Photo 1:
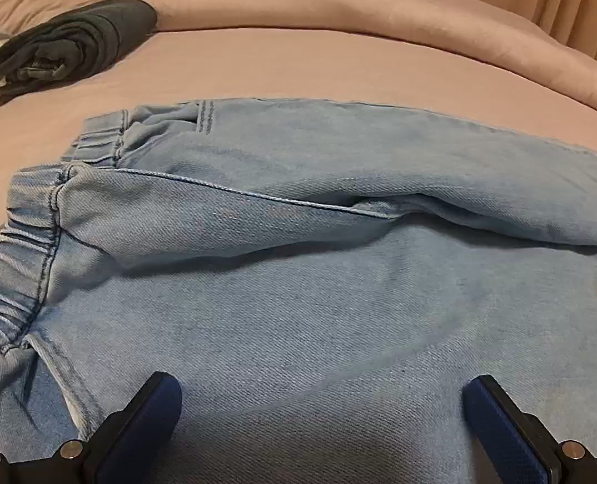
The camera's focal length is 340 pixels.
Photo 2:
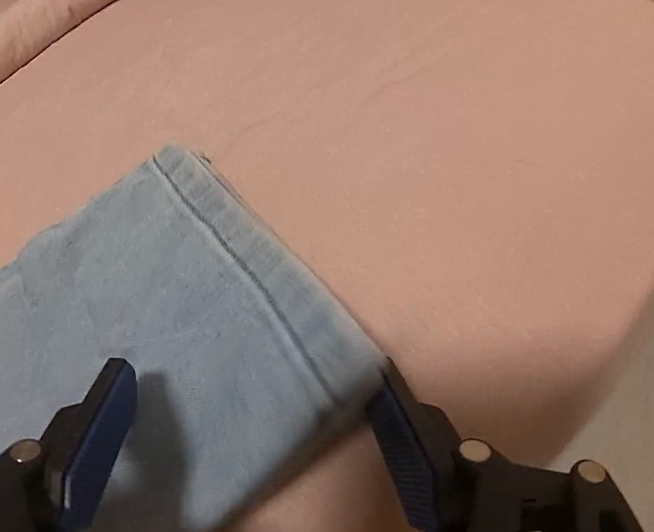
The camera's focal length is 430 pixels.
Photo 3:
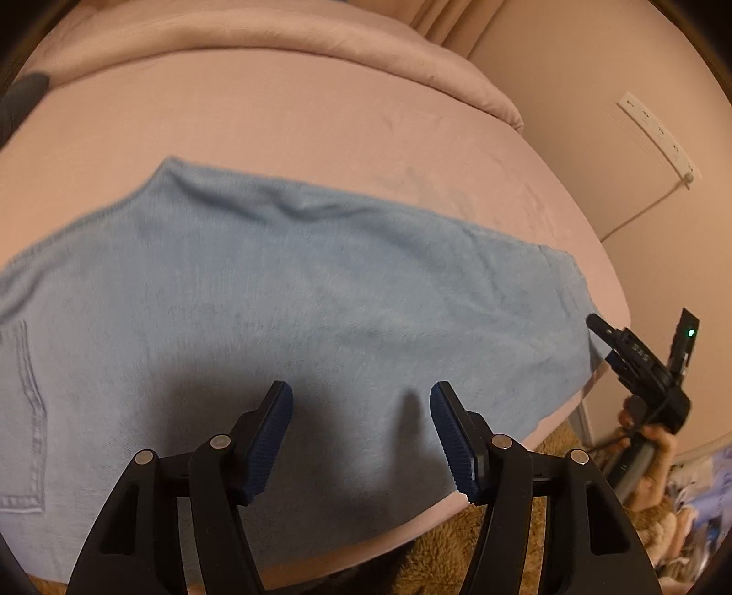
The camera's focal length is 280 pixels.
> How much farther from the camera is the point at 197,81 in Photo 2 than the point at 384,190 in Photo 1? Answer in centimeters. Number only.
10
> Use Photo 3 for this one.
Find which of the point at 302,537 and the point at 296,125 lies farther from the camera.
point at 296,125
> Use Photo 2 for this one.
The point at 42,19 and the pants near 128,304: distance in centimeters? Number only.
53
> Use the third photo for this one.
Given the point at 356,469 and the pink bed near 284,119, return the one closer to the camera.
point at 356,469
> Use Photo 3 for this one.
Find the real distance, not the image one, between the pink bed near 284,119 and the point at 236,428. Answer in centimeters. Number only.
26
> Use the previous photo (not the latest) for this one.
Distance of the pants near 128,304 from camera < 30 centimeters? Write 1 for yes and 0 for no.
1
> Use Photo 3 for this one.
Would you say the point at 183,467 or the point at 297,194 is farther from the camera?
point at 297,194
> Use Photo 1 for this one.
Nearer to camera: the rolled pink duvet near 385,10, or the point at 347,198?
point at 347,198
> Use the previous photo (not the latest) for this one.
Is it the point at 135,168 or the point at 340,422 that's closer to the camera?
point at 340,422
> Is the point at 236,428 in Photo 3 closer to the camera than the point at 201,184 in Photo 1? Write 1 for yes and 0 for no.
1
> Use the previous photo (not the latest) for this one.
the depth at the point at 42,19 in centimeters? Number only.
41
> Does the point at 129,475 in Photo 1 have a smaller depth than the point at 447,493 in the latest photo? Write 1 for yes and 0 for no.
1
